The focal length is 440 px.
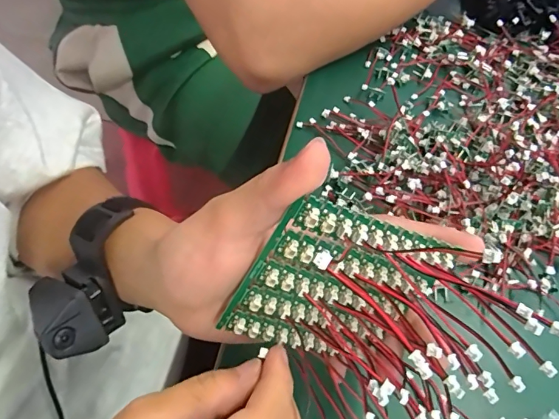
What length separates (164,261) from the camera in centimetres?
20.0

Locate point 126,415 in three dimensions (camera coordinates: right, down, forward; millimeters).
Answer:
(-62, 83, 176)

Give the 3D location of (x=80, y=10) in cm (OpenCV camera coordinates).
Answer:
(-26.9, -26.9, 59.4)

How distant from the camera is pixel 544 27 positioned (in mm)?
400

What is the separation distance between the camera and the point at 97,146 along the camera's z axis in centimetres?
36.4

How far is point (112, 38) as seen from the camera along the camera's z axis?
563 millimetres

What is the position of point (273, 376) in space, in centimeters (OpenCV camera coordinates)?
(-0.3, 7.0, 18.3)

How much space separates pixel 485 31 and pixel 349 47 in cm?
13.9

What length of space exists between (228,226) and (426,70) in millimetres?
295

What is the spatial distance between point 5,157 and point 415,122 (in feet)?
0.97

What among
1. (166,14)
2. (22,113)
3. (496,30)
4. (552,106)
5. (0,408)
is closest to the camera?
(22,113)

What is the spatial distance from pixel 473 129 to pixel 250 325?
25.6 centimetres

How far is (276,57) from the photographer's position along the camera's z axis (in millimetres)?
366

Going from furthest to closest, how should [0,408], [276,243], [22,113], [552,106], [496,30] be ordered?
1. [496,30]
2. [552,106]
3. [0,408]
4. [22,113]
5. [276,243]

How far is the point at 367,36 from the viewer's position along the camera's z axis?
385 millimetres

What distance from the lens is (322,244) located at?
18.3 cm

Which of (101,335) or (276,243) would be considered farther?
(101,335)

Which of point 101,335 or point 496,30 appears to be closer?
point 101,335

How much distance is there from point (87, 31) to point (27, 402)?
0.48m

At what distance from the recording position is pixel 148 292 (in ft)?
0.75

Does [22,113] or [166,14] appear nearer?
[22,113]

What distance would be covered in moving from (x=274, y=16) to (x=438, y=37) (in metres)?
0.17

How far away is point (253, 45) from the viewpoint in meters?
0.36
